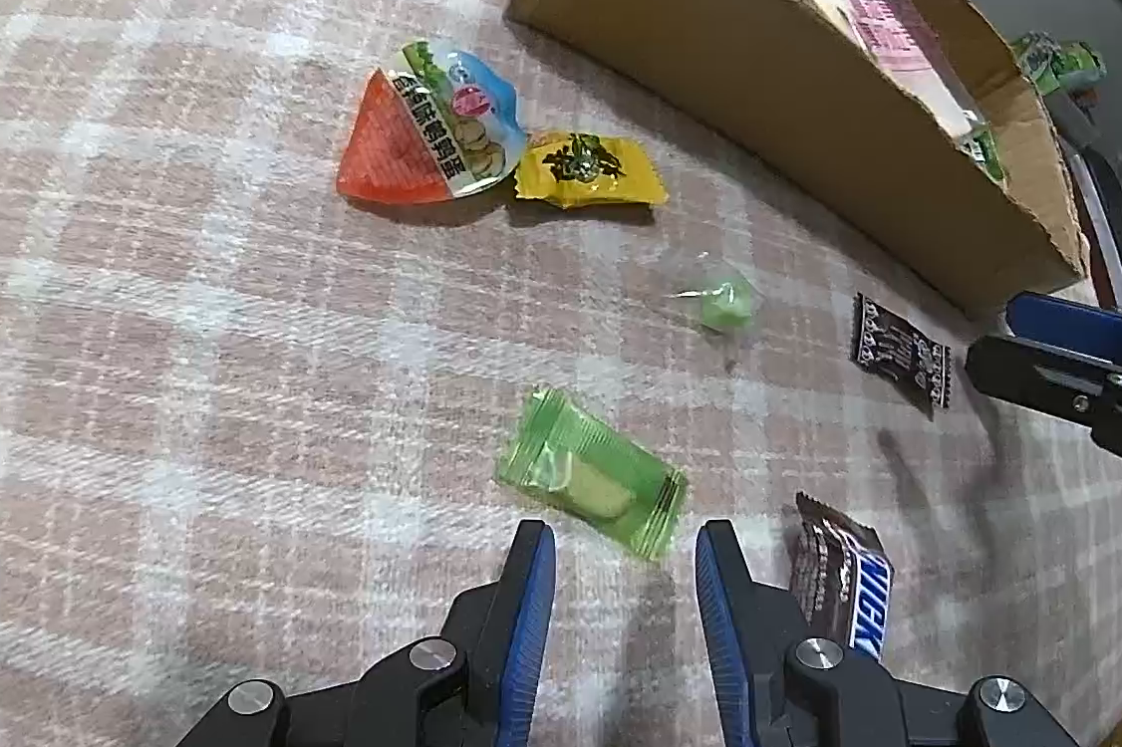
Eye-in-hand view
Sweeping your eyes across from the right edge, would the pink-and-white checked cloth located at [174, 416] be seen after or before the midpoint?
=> After.
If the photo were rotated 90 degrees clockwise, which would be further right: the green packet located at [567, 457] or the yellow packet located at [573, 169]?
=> The yellow packet.
